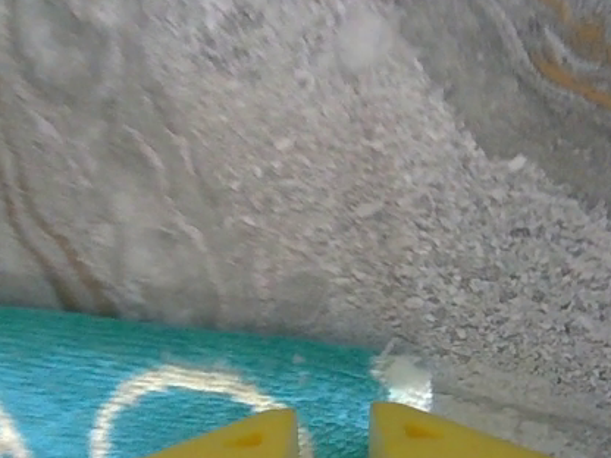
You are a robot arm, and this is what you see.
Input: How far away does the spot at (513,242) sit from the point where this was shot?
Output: about 106 millimeters
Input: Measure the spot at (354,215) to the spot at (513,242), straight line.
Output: about 31 millimeters
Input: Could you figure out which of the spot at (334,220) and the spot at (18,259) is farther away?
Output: the spot at (18,259)
